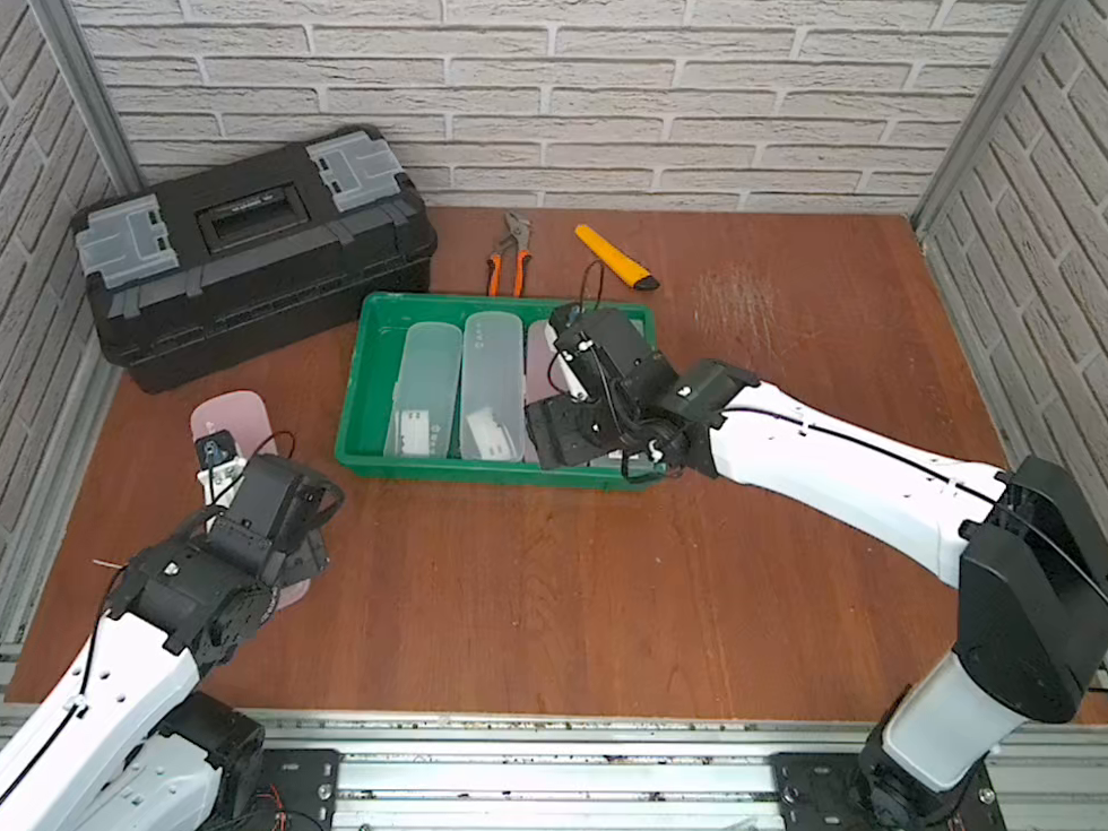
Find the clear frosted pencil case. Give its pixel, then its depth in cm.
(420, 424), 98.4 cm
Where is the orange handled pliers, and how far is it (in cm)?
(520, 228), 120.5 cm
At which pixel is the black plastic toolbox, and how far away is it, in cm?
(178, 274), 92.8 cm
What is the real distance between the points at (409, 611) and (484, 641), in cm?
8.6
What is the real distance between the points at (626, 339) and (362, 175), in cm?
48.8
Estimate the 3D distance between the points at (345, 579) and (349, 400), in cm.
19.7
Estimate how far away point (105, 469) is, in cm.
97.9
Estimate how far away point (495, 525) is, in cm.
93.0
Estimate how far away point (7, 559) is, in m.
0.946
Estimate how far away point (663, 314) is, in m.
1.119
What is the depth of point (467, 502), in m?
0.945
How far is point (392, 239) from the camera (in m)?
1.004
